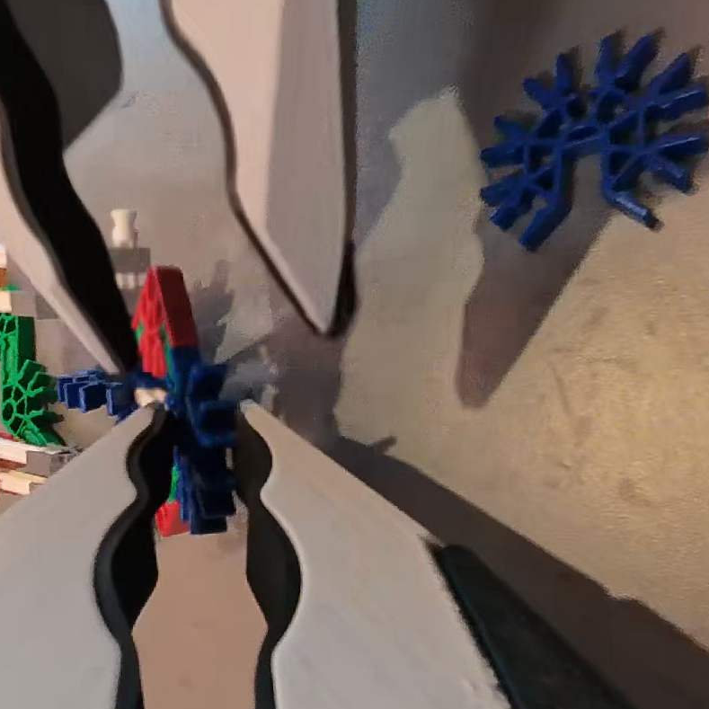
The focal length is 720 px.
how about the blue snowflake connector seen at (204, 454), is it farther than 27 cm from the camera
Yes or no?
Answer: no
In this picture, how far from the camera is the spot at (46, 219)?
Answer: Roughly 0.123 m from the viewpoint.
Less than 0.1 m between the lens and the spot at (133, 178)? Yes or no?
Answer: no
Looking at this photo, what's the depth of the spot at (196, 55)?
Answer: The camera is 0.106 m from the spot at (196, 55).
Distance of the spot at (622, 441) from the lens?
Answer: 0.141 m.
